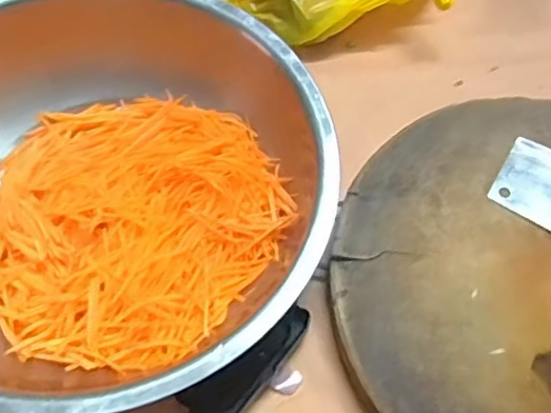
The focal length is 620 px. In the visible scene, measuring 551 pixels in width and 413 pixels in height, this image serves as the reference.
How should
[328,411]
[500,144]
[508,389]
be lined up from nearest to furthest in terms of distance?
1. [508,389]
2. [328,411]
3. [500,144]

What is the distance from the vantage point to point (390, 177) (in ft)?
1.766

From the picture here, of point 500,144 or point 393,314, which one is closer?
point 393,314

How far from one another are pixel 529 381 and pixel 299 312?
18.9cm

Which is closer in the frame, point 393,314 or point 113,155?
point 393,314

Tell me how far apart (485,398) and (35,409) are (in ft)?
0.992

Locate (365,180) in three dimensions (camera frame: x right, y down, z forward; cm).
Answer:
(8.1, -2.3, 54.2)

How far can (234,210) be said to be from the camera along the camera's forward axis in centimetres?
54.2

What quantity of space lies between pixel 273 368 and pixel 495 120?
0.304 metres

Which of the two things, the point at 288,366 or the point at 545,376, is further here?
the point at 288,366

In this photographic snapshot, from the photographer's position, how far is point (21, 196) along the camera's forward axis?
0.535 m

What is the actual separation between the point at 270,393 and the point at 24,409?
176 mm

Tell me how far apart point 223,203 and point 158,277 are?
8.0 centimetres

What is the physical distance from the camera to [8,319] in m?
0.517

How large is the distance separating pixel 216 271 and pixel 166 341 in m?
0.068

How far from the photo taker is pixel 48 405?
41.5 centimetres

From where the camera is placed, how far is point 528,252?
501mm

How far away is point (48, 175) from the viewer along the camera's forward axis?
0.544 meters

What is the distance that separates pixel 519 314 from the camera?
0.480 meters

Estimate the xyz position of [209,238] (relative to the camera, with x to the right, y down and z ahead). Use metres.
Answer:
(-0.053, 0.026, 0.540)

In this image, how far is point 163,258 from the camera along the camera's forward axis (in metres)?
0.522

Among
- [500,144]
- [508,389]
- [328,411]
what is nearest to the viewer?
[508,389]

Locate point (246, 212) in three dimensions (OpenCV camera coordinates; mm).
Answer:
(-23, 4, 541)
